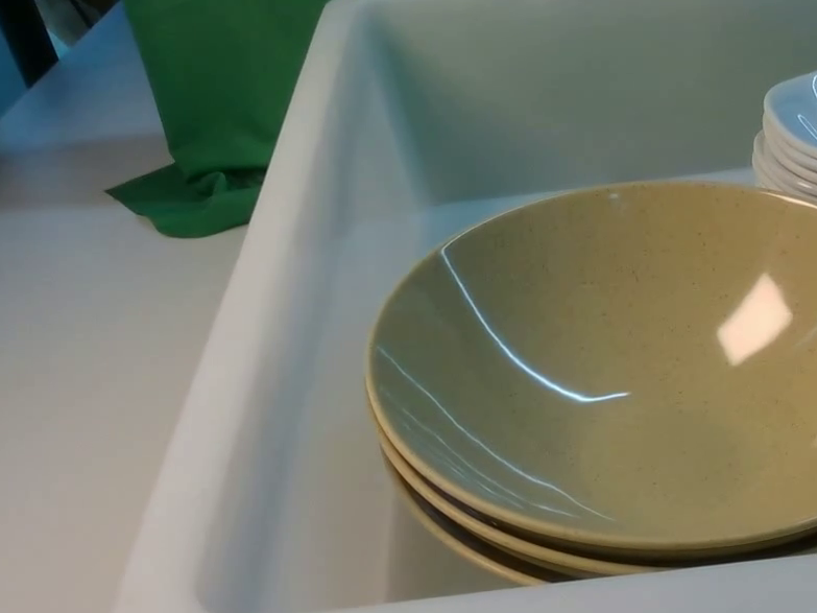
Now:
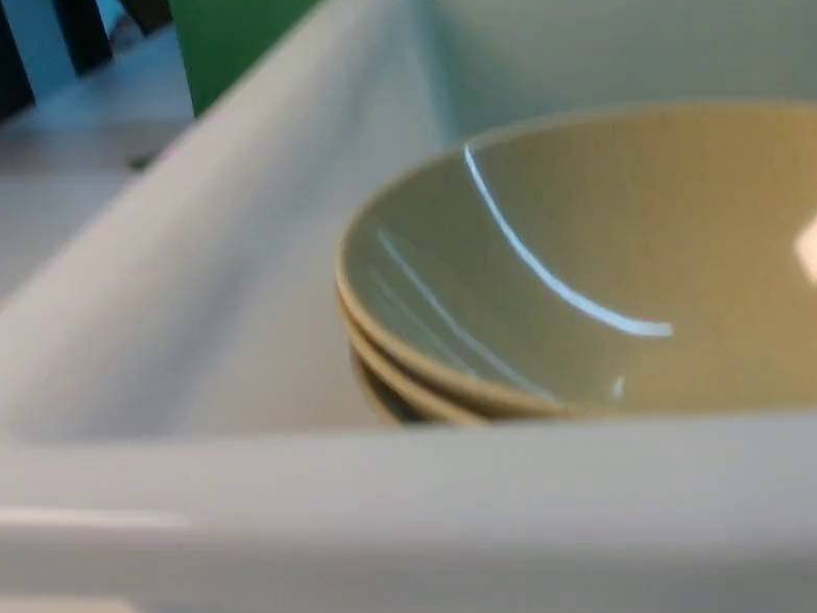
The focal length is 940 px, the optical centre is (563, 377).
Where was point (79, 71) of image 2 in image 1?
[27, 74]
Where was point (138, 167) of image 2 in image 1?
[118, 197]
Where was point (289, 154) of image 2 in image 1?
[307, 280]
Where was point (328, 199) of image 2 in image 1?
[336, 302]
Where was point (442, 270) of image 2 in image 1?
[439, 363]
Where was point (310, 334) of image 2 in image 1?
[339, 430]
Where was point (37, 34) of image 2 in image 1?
out of view
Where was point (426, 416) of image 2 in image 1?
[454, 528]
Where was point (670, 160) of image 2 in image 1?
[616, 238]
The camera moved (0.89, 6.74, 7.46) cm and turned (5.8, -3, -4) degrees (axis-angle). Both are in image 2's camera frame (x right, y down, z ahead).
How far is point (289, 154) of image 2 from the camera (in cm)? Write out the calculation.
Same point in image 1: (307, 280)
Lens distortion: small
Corrected for the turn = (307, 280) rotated by (-5.8, 3, 4) degrees = (364, 360)
Disparity in y = 360 - 154 = 206 px
Pixels from centre = 360 - 377 = -17 px
Depth = (focal length × move down - pixels from centre × move ahead) / disparity = (940 × 6.74 - (-17) × 7.46) / 206 = (6335.6 - (-126.82)) / 206 = 6462.42 / 206 = 31.4 cm
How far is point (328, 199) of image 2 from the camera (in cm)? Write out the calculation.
Same point in image 1: (336, 302)
Lens distortion: small
Corrected for the turn = (336, 302) rotated by (-5.8, 3, 4) degrees = (391, 384)
Disparity in y = 384 - 199 = 185 px
Pixels from centre = 384 - 377 = 7 px
Depth = (focal length × move down - pixels from centre × move ahead) / disparity = (940 × 6.74 - 7 × 7.46) / 185 = (6335.6 - 52.22) / 185 = 6283.38 / 185 = 34.0 cm
